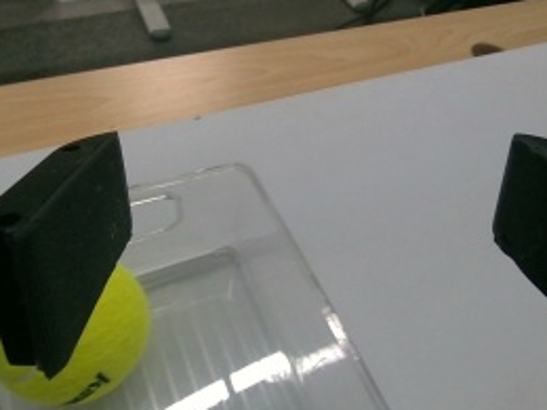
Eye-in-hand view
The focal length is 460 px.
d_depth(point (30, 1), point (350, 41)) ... 105 centimetres
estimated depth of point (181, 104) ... 39 centimetres
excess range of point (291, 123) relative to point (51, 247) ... 29 centimetres
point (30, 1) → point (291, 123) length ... 157 centimetres
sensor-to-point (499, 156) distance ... 37 centimetres
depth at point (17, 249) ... 7 centimetres
